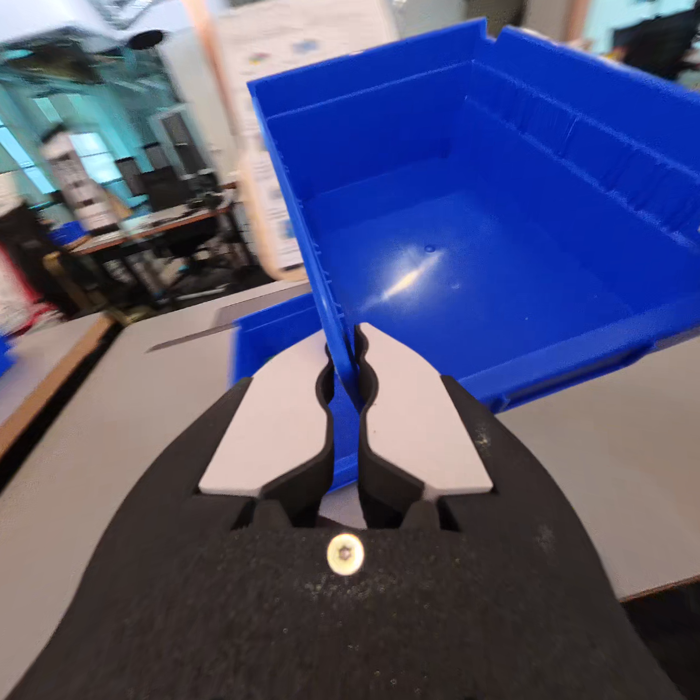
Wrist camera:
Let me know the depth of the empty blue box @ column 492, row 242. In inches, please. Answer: I'd say 10 in.
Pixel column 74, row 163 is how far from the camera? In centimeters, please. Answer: It's 93 cm away.
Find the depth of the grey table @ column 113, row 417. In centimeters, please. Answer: The camera is 52 cm from the grey table @ column 113, row 417.
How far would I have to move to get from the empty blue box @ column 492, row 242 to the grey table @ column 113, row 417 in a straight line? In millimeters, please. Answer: 642 mm
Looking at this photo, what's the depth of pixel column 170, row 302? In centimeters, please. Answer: I'd estimate 267 cm.
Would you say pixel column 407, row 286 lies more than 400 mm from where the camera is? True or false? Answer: False.
